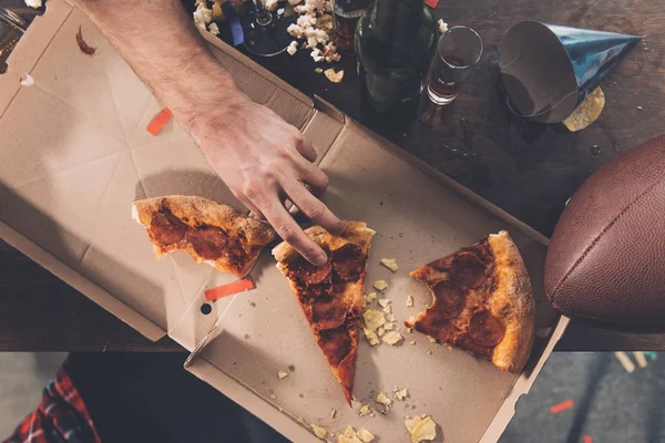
Find the depth of pixel <517, 184>.
(a) 477 millimeters
(b) 751 millimeters
-> (b)
What depth would a depth sensor at the camera report for the pepperoni slice @ <208, 241>?
(a) 412 millimeters
(b) 726 millimeters
-> (b)
Depth to the orange confetti piece @ <229, 289>, please.
(a) 453 millimeters
(b) 733 millimeters
-> (b)
How far away from the viewer does pixel <505, 310> sit?
(a) 1187 millimeters
(b) 703 millimeters
-> (b)
